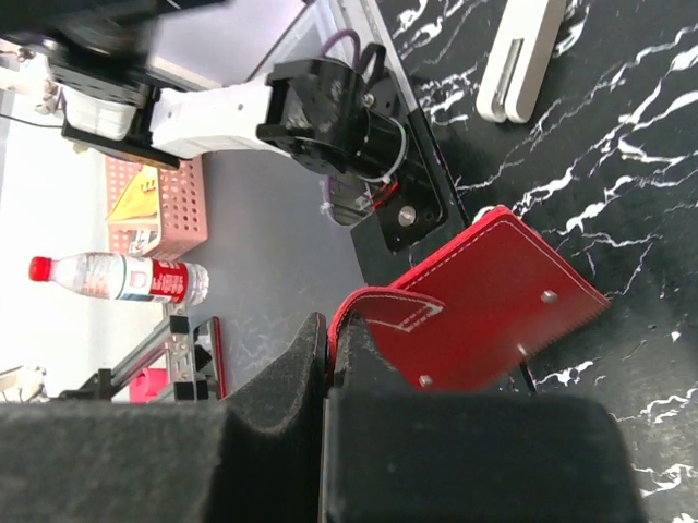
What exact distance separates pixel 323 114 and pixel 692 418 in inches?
12.52

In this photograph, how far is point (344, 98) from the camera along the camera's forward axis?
14.76 inches

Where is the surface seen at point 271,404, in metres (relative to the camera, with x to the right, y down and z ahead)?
(-0.013, 0.023, 0.076)

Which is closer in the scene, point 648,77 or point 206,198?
point 648,77

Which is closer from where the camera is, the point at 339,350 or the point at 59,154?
the point at 339,350

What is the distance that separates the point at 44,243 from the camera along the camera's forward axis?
214.5 cm

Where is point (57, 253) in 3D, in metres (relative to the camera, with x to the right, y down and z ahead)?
(-1.325, -0.037, 2.165)

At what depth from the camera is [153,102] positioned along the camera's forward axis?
516mm

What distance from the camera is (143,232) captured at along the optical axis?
72.7 centimetres

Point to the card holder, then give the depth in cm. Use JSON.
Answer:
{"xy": [476, 306], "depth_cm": 18.8}

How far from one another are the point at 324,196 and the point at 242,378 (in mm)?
261

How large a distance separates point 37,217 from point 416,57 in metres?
2.254

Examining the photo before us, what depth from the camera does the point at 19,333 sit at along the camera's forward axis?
1949 mm

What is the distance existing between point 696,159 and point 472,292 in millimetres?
212

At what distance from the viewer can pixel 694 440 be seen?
0.263m

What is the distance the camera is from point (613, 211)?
31.6 centimetres

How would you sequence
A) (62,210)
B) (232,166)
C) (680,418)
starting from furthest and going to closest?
(62,210) → (232,166) → (680,418)

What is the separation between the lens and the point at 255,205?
2.161 ft
